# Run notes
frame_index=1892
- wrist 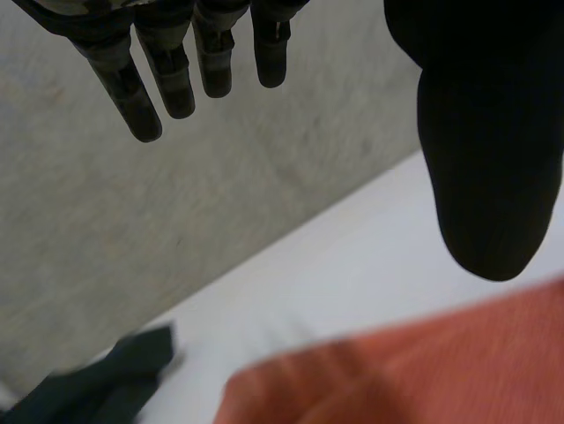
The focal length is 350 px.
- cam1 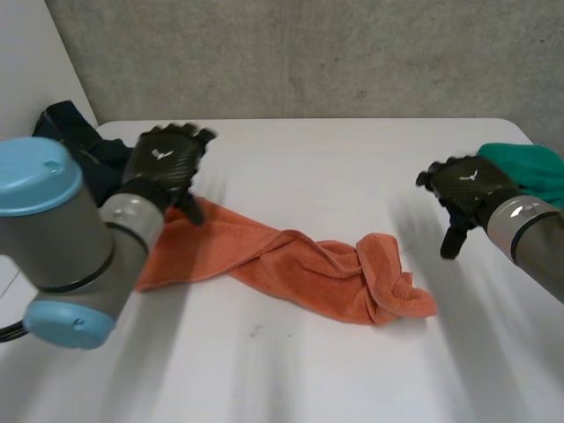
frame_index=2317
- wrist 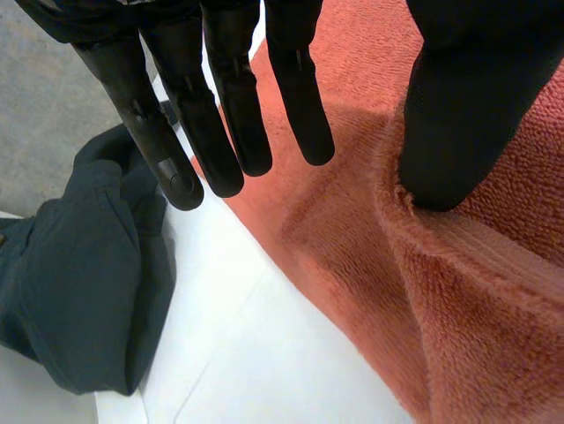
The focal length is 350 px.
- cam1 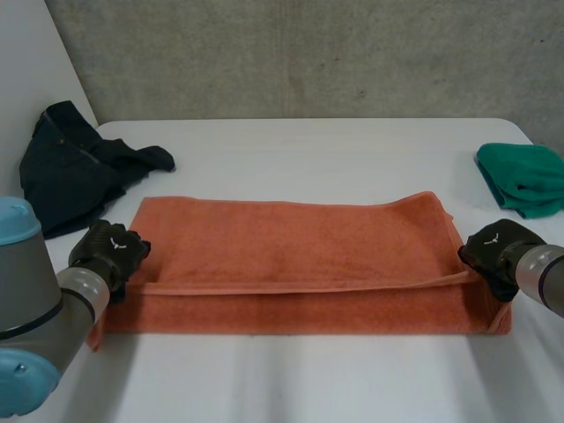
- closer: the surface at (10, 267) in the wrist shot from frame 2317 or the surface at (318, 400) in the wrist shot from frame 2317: The surface at (318, 400) in the wrist shot from frame 2317
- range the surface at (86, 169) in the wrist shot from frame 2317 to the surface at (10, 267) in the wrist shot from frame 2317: 10.6 cm
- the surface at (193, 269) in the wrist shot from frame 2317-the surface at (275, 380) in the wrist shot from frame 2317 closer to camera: The surface at (275, 380) in the wrist shot from frame 2317
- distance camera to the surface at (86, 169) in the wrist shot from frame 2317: 29.9 cm
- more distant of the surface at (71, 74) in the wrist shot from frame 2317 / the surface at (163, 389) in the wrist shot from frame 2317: The surface at (71, 74) in the wrist shot from frame 2317
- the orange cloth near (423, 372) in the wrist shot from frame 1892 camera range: 24.6 cm
